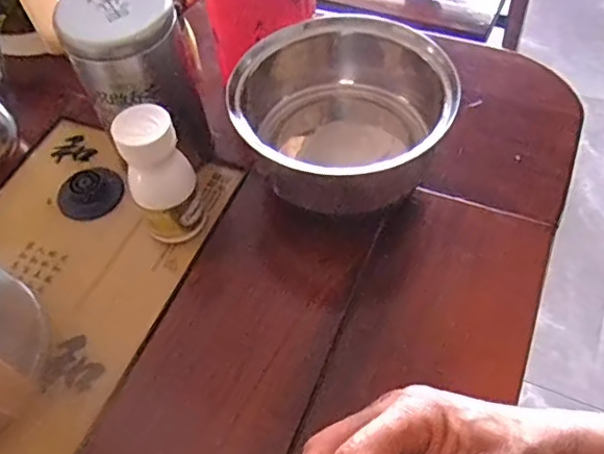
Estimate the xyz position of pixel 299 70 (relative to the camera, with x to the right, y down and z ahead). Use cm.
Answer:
(-0.2, -13.2, 50.5)

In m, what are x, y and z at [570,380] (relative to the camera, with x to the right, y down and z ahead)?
(0.493, 0.282, 1.101)

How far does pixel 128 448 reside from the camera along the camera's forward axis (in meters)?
0.397

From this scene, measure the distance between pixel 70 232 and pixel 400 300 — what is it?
0.900 ft

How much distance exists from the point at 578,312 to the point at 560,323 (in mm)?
45

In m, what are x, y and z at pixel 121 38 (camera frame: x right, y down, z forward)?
(-0.124, -0.130, 0.412)

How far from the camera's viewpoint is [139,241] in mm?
484

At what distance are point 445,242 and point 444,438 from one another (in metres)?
0.203

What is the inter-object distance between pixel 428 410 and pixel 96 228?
312mm

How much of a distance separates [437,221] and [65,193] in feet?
1.026

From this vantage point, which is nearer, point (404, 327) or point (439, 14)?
point (404, 327)

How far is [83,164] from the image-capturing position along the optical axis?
21.31 inches

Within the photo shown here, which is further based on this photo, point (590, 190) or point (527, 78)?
point (590, 190)

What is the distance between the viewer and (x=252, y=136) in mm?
414

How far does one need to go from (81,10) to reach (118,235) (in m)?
0.172

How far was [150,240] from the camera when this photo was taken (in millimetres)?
482

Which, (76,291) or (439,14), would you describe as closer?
(76,291)

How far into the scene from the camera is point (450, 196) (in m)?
0.485

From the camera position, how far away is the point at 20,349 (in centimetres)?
40.2

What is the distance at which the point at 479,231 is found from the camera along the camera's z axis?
0.470 m

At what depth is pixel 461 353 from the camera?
18.20 inches

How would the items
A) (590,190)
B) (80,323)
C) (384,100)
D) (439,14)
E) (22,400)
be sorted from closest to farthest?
(22,400), (80,323), (384,100), (439,14), (590,190)

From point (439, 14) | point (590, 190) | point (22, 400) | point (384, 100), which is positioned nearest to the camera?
point (22, 400)
